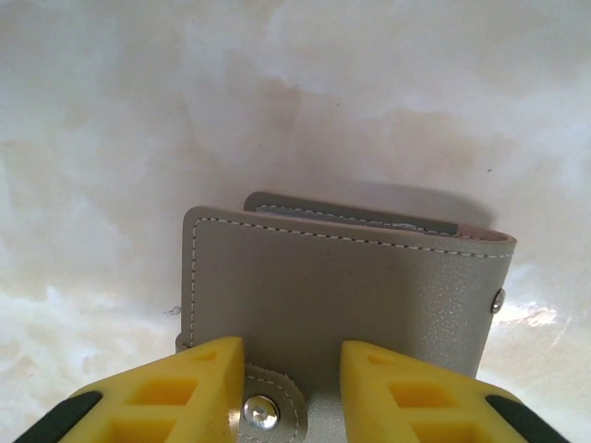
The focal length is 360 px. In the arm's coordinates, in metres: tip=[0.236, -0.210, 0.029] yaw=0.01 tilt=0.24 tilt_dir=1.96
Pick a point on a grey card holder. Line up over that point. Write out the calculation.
Grey card holder: at (351, 295)
Going straight down, the gripper lands at: (292, 357)
Error right in the picture ≈ 0.014 m
Error up in the picture ≈ 0.018 m
Picture right, in the arm's axes = (cos(yaw), sin(yaw)) = (cos(0.01), sin(0.01)) = (1.000, 0.010)
Picture up, in the arm's axes = (-sin(yaw), cos(yaw)) = (-0.010, 1.000)
Move = error right × picture right + error up × picture up = 0.014 × (1.000, 0.010) + 0.018 × (-0.010, 1.000) = (0.014, 0.018) m
Goal = tip + move = (0.236, -0.210) + (0.014, 0.018) = (0.250, -0.192) m
Distance to move = √(0.014² + 0.018²) = 0.023 m
Lined up before the move (within 0.02 m)? 0.023 ≥ 0.02, so no
